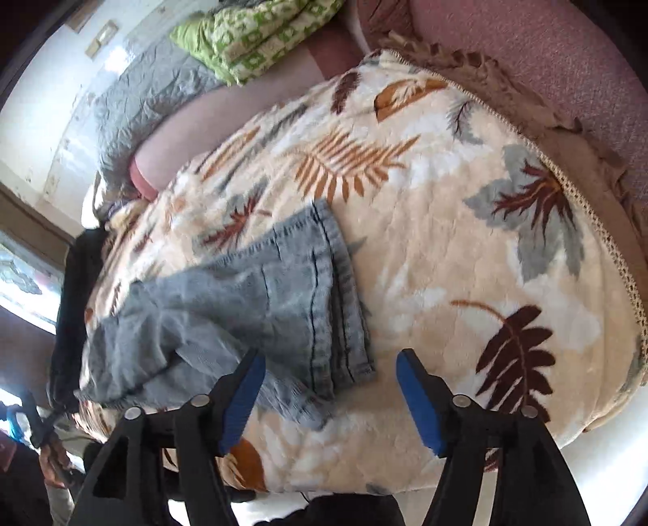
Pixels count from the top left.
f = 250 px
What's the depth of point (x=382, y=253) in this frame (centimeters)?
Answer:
It's roughly 19.4 cm from the lens.
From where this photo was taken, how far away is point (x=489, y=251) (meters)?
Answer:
Depth: 0.154 m.
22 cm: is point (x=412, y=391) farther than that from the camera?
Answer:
No
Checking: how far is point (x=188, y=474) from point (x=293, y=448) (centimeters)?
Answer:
I get 14.5 cm.
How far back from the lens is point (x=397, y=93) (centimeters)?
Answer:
Somewhere near 28.8 cm.
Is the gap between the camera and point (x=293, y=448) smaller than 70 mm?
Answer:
No
